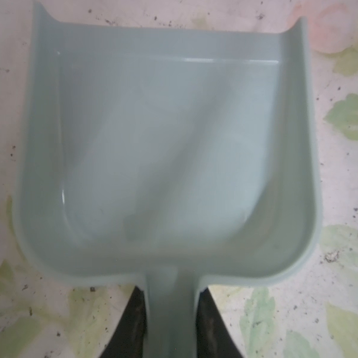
What's the distance to the surface at (8, 18) from the camera position (m)?
0.127

Please report the distance between the lens and the surface at (213, 99). [m]
0.104

the camera and the surface at (346, 109) less than 0.07 metres apart? (Y/N)
N

How far from the surface at (8, 18) is the surface at (319, 266) (m)?
0.253

what depth is the surface at (333, 12) at
[m]
0.130

Depth of the surface at (284, 59) from the viewer (m)?
0.108

